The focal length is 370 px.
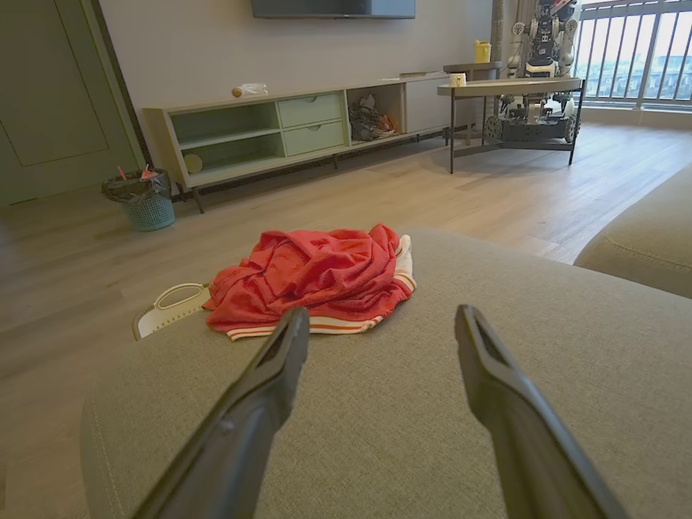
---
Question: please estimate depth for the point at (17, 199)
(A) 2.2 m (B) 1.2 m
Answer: A

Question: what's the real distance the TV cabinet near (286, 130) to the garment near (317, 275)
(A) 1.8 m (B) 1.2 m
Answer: A

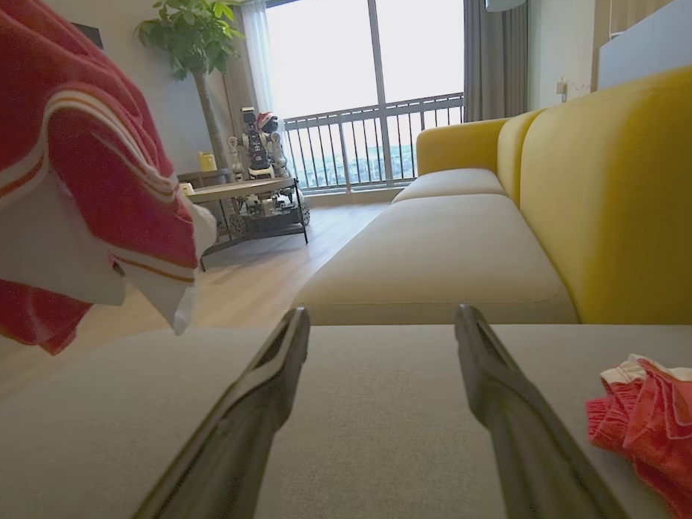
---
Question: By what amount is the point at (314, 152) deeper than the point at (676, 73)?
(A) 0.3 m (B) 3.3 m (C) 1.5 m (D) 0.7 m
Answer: B

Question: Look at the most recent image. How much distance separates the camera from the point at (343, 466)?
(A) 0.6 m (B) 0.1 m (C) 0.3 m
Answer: C

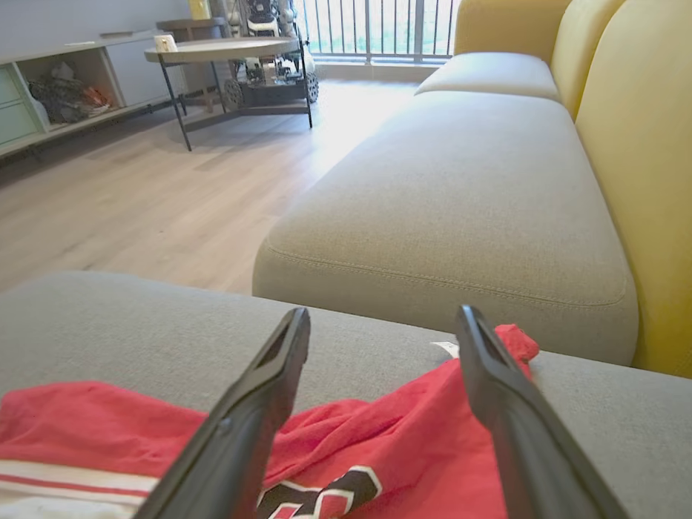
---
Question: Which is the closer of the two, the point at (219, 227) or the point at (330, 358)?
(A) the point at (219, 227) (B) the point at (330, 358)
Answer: B

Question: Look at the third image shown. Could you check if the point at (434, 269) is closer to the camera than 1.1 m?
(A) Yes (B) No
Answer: A

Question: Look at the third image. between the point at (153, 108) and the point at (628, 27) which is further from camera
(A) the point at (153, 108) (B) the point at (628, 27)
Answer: A

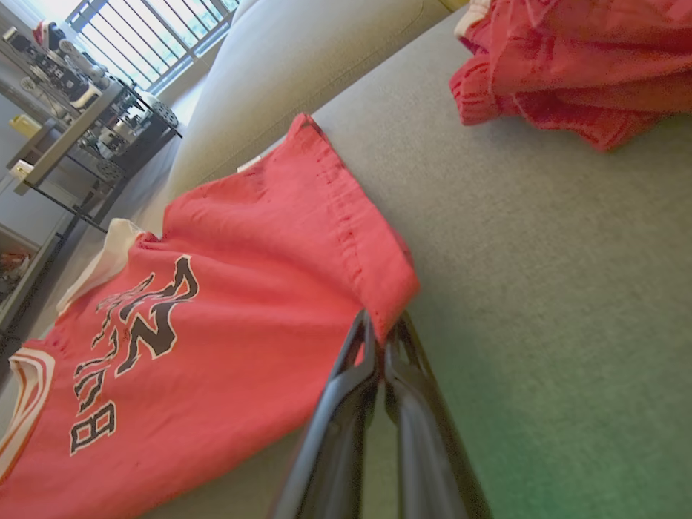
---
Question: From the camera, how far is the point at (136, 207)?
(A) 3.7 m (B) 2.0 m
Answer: B

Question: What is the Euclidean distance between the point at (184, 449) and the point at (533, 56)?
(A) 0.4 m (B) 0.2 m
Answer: B

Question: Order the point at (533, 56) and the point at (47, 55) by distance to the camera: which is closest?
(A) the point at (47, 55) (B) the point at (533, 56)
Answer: B

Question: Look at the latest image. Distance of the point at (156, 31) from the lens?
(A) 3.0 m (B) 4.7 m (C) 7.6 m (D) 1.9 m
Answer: A

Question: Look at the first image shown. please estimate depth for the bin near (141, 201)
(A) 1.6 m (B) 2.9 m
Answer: A

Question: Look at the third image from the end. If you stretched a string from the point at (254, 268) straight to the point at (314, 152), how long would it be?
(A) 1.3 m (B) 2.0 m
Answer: B

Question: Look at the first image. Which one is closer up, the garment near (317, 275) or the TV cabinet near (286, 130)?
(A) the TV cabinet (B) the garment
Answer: B

